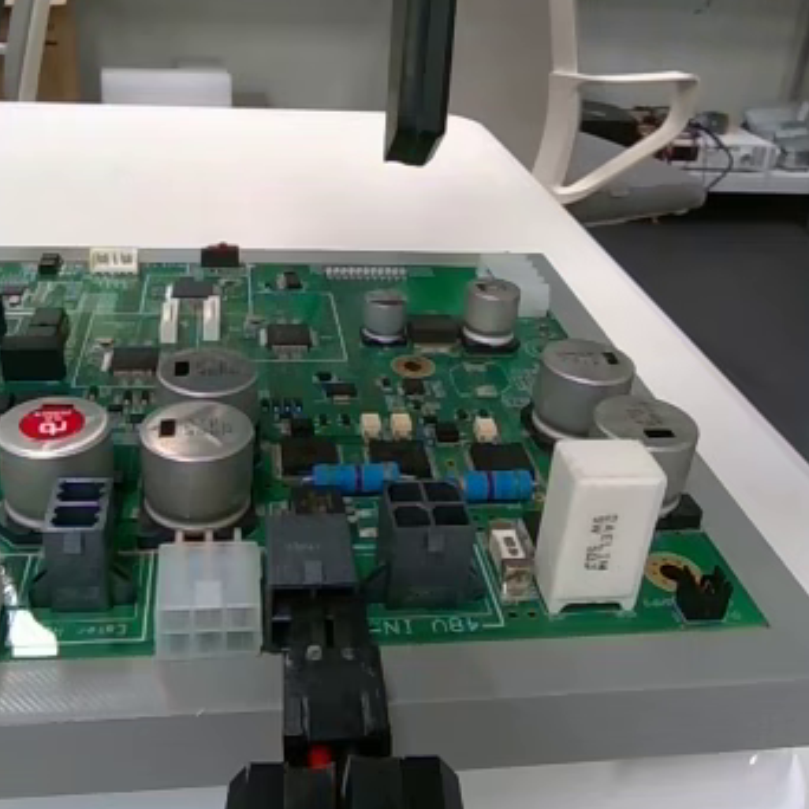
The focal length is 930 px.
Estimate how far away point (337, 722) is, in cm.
10.8
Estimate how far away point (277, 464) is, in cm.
17.0
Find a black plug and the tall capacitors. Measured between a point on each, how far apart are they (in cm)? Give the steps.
Black plug: at (334, 677), depth ≈ 11.4 cm
Tall capacitors: at (202, 452), depth ≈ 14.3 cm
Offset across the image ≈ 3.3 cm
Depth offset = 14.3 - 11.4 = 2.9 cm
Total distance = sqrt(offset across the image^2 + depth offset^2) = sqrt(3.3^2 + 2.9^2) = 4.4 cm
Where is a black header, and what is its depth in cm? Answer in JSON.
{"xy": [318, 547], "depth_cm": 13.1}
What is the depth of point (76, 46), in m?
2.833
